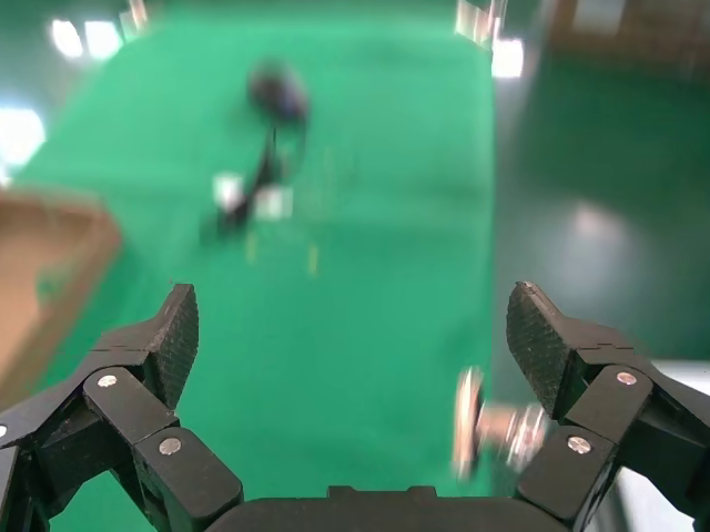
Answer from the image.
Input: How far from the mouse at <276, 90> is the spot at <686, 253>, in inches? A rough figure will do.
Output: roughly 52 inches
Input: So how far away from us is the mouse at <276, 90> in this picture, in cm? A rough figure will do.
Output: Approximately 62 centimetres.
